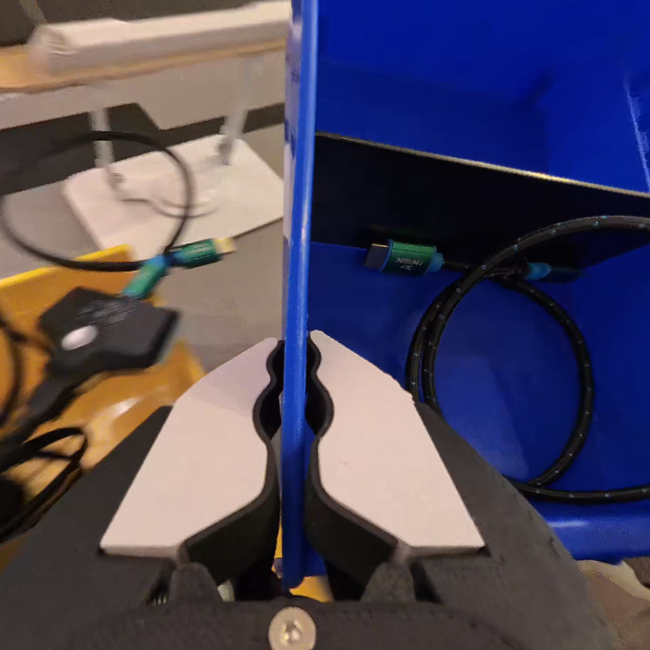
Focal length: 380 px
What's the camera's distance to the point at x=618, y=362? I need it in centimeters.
About 21.9 cm from the camera.
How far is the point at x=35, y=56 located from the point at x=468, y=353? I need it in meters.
It's about 0.327 m.
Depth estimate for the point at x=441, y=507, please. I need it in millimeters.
Depth: 67 mm.
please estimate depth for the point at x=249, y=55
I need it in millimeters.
Around 350 mm.
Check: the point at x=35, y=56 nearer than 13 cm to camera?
no
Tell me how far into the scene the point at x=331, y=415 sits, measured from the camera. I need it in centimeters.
8.9 cm.
